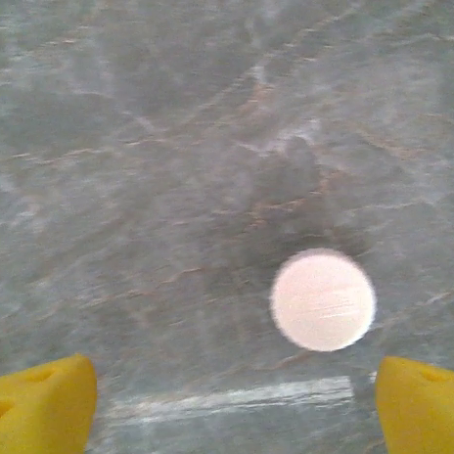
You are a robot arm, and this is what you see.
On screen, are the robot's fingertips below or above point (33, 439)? above
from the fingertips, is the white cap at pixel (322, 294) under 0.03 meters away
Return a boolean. false
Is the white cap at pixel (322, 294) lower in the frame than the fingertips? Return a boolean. false
